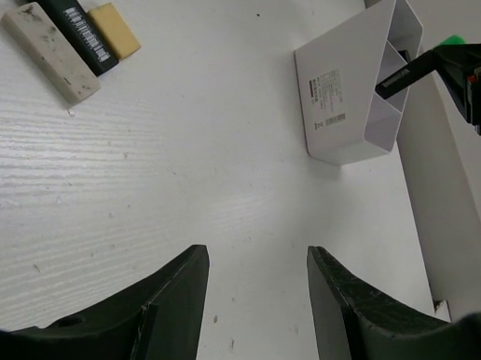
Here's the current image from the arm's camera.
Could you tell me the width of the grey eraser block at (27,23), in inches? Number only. 0.8
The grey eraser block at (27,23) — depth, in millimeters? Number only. 196
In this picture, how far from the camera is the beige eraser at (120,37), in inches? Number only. 9.5
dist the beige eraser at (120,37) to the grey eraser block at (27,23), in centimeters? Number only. 5.7
